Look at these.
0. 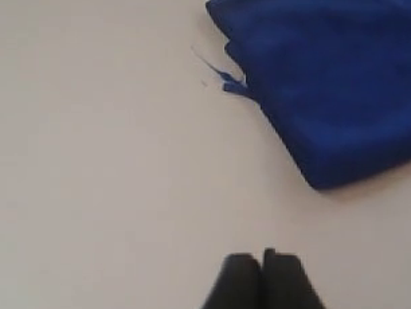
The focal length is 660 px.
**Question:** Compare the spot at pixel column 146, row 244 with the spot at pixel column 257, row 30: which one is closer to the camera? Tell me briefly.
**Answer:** the spot at pixel column 146, row 244

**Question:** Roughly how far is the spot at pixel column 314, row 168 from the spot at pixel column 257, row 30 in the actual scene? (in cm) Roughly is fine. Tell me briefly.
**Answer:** Best guess: 12 cm.

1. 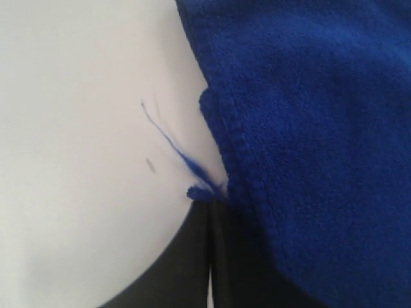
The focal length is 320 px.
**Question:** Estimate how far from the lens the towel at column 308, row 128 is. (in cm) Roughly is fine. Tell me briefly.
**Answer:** 13 cm from the camera.

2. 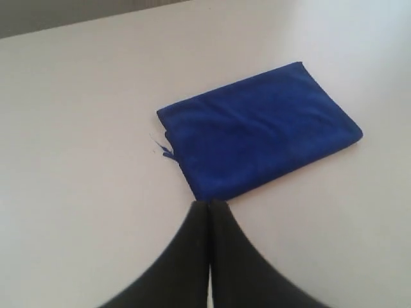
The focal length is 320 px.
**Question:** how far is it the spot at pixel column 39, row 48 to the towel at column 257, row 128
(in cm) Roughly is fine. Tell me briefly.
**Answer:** 43 cm

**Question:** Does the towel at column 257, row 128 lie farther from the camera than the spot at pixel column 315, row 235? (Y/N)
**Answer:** Y

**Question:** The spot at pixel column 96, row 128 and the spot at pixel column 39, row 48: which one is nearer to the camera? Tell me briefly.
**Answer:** Closer: the spot at pixel column 96, row 128

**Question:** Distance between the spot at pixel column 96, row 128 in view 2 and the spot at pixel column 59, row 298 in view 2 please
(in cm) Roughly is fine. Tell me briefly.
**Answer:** My estimate is 24 cm.

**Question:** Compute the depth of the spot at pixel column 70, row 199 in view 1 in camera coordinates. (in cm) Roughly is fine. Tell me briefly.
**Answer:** Around 13 cm.

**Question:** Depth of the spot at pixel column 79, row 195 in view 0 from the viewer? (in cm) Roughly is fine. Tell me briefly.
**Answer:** Roughly 41 cm.

